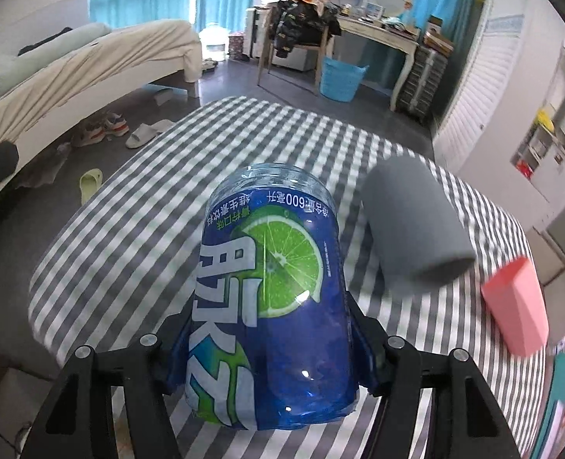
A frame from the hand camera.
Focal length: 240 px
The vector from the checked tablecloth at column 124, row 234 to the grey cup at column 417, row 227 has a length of 8 inches.
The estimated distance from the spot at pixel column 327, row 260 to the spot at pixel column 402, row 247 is 3 inches.
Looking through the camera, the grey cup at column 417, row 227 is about 5 inches away.
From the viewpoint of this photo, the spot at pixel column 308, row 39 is 49 inches away.
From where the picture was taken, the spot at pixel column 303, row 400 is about 2 inches away.
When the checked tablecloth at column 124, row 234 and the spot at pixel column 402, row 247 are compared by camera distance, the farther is the checked tablecloth at column 124, row 234.
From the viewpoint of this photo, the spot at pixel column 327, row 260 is 4 inches away.
